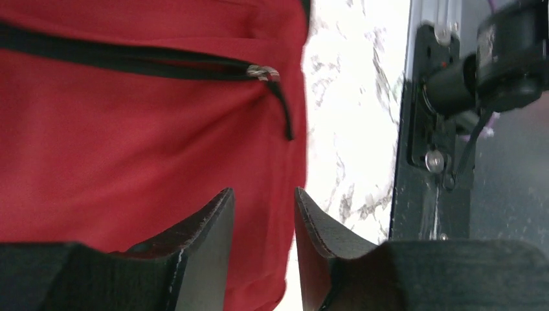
> Which is farther away in this picture, the spot at pixel x=272, y=48 or the spot at pixel x=341, y=91?
It would be the spot at pixel x=341, y=91.
> What's the camera depth reading for the spot at pixel x=153, y=133?
That's 0.173 metres.
> If I'm looking through this camera, how far away is the spot at pixel x=453, y=223?
Approximately 0.356 metres.
> What's the camera's distance to the spot at pixel x=143, y=186?
0.172 metres, roughly.
> If you measured from the camera, would the spot at pixel x=434, y=181 or the spot at pixel x=179, y=122 be closer?
The spot at pixel x=179, y=122 is the nearer one.
> Between the spot at pixel x=341, y=91 and the spot at pixel x=272, y=48, how far is it?
~0.146 metres
